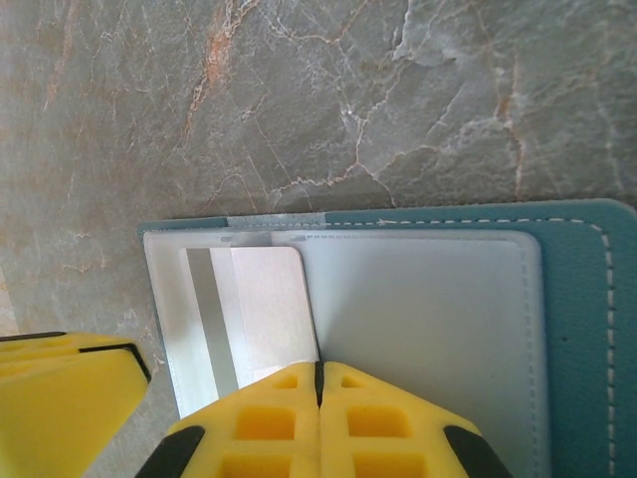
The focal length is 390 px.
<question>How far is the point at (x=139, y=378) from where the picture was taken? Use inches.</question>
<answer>Around 4 inches.</answer>
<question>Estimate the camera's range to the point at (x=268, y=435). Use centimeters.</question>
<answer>Estimated at 7 centimeters.</answer>
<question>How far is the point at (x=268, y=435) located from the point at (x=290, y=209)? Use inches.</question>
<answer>Best guess: 2 inches.</answer>
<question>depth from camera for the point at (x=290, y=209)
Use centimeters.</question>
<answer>Somewhere near 11 centimeters.</answer>
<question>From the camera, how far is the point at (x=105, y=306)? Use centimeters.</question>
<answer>It's 23 centimeters away.</answer>
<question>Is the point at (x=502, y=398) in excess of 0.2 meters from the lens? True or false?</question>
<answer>false</answer>
